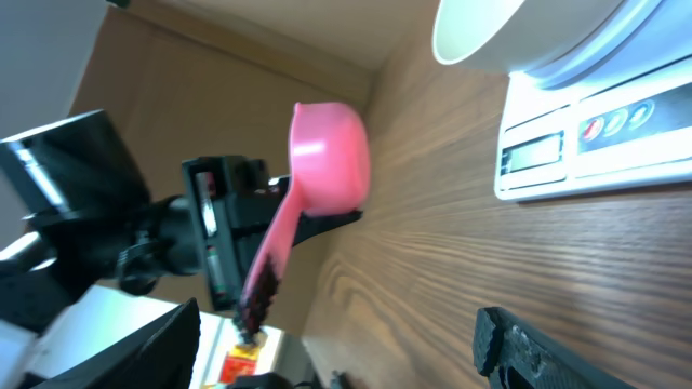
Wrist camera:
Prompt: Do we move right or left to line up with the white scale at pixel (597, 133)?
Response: right

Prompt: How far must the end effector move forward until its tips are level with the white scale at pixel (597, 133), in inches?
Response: 5.6

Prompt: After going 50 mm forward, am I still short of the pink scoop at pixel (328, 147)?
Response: yes

